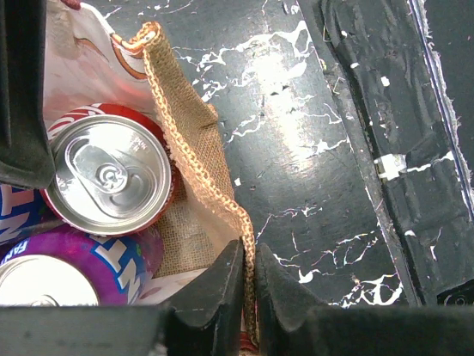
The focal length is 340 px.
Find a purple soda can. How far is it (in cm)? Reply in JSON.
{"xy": [63, 266], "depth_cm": 15.0}
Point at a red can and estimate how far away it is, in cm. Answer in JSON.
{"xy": [115, 182], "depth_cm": 14.9}
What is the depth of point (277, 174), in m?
0.272
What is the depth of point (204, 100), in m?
0.262
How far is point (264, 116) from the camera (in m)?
0.267
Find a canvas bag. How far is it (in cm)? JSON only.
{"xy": [92, 66], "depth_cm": 14.9}
